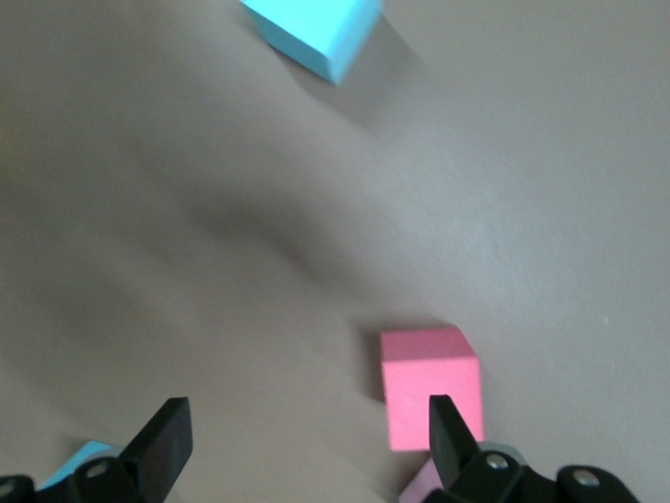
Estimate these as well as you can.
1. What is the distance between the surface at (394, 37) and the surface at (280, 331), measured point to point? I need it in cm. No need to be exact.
23 cm
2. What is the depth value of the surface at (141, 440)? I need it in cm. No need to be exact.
12 cm
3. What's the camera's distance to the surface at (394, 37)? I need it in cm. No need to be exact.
28 cm
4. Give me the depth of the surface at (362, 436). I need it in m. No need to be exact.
0.32 m
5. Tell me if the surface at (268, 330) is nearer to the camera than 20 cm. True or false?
false
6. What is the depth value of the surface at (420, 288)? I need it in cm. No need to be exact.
30 cm
